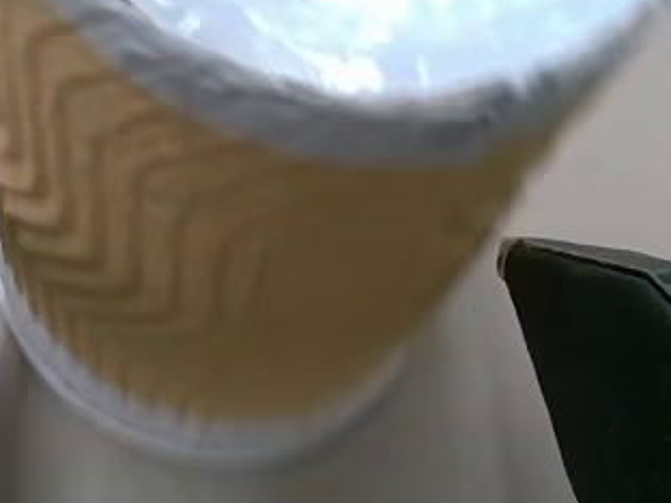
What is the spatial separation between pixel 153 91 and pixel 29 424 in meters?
0.067

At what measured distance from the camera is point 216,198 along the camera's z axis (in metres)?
0.067

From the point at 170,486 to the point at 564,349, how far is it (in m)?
0.052

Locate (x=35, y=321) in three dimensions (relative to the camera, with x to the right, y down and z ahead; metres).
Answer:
(-0.038, 0.009, 0.103)

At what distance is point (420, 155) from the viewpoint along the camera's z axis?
0.069m

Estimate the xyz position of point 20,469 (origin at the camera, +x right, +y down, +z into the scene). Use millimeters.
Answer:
(-41, 29, 107)

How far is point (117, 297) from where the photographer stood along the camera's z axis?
0.085 metres

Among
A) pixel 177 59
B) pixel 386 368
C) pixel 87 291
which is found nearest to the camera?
pixel 177 59

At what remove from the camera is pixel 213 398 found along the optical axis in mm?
104

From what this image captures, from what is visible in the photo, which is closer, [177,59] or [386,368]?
[177,59]

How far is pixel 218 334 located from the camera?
0.087 metres

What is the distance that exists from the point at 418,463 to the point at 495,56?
2.58 inches

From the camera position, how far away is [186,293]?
0.080m

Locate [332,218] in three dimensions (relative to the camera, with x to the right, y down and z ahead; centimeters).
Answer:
(0.0, -0.3, 7.2)

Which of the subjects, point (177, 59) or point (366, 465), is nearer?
point (177, 59)

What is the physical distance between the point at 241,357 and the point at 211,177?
0.104 feet

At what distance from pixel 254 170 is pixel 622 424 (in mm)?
45

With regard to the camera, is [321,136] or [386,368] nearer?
[321,136]

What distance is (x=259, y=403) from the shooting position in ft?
0.350

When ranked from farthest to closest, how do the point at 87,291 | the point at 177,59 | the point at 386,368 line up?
the point at 386,368 > the point at 87,291 > the point at 177,59

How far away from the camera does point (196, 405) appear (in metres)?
0.106

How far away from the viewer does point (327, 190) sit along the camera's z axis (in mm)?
69

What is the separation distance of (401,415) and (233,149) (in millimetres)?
66
